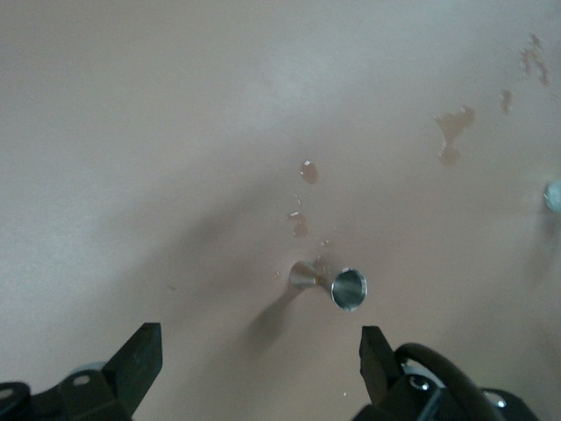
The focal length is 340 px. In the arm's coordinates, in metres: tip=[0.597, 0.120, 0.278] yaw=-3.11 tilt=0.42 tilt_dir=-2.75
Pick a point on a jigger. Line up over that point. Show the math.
Jigger: at (347, 289)
Spot straight below the gripper: (187, 277)
Gap right in the picture ≈ 0.169 m
Gap up in the picture ≈ -0.014 m
Picture right, in the arm's axes = (cos(yaw), sin(yaw)) = (cos(-3.11), sin(-3.11)) = (-1.000, -0.032)
Picture up, in the arm's axes = (-sin(yaw), cos(yaw)) = (0.032, -1.000)
Move = gap right × picture right + gap up × picture up = 0.169 × (-1.000, -0.032) + (-0.014) × (0.032, -1.000) = (-0.169, 0.009) m
New position = tip + move = (0.597, 0.120) + (-0.169, 0.009) = (0.428, 0.129) m
Distance to move = √((-0.169)² + 0.009²) = 0.169 m
Lined up before moving (within 0.02 m)? 0.169 ≥ 0.02, so no
